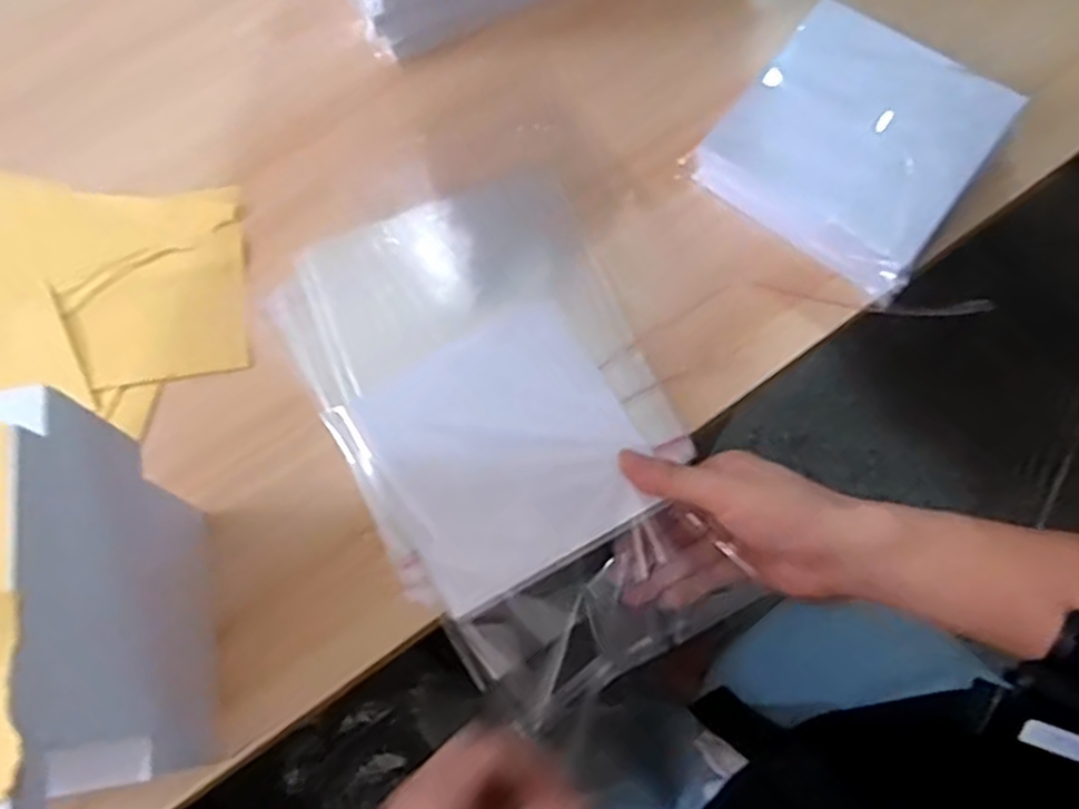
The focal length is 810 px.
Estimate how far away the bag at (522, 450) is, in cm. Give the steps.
Endpoints: (391, 215), (622, 678)
True size ≈ 32.5 cm
Size in the image = √((622 − 391)² + (678 − 215)²) = 517 px
Depth = focal length × true size / size in the image = 810 × 32.5 / 517 = 50.9 cm
